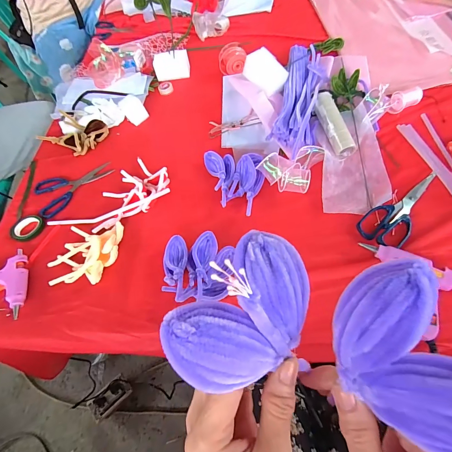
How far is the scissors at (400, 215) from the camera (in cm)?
46.2
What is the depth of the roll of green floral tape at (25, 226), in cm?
58.2
